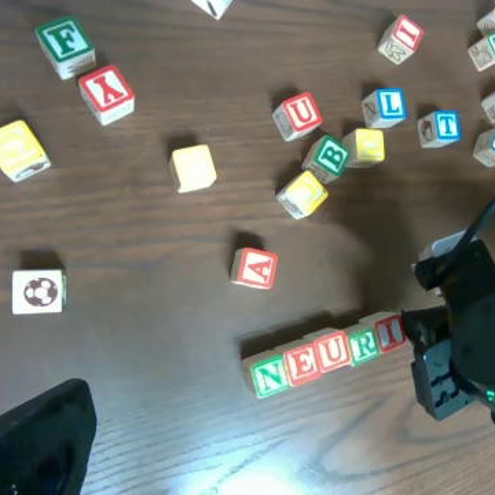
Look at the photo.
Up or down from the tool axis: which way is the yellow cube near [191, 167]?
Down

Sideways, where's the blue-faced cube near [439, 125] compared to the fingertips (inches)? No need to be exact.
Right 5 inches

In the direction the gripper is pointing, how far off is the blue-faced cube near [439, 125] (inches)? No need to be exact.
16 inches

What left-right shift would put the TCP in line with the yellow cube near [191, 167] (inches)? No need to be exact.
Left 4 inches

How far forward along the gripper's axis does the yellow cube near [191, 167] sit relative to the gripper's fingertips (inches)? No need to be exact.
11 inches

